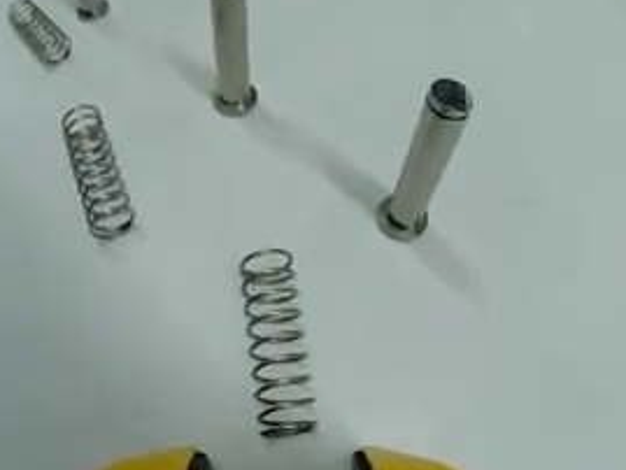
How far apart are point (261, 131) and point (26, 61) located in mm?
125

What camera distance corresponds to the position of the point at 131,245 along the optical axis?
15.0 centimetres

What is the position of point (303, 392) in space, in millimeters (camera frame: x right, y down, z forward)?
(-2, 43, 131)

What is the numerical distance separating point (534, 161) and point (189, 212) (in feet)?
0.429

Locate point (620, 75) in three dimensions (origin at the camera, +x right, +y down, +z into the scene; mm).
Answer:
(167, -85, 218)

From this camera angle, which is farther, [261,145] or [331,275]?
[261,145]

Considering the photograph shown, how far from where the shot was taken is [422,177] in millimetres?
135

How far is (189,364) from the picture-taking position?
13.3 centimetres

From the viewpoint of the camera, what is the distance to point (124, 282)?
0.472ft

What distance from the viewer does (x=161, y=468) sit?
96mm

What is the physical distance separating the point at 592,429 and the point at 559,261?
5.8 cm

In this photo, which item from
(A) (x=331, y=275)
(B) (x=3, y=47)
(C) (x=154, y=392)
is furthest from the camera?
(B) (x=3, y=47)

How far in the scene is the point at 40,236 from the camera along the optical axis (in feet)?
0.492

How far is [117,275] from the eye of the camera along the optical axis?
0.145 metres

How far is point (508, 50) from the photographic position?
0.702ft

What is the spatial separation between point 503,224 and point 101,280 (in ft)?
0.443

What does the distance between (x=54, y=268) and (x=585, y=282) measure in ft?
0.589

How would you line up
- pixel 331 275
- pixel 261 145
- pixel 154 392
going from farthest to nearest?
pixel 261 145 > pixel 331 275 > pixel 154 392

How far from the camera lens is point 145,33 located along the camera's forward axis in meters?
0.204

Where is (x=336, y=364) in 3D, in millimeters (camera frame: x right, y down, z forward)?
(7, 36, 136)

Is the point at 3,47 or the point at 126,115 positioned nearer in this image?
the point at 126,115

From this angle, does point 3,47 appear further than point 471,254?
Yes

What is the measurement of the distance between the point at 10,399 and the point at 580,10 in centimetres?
34.0
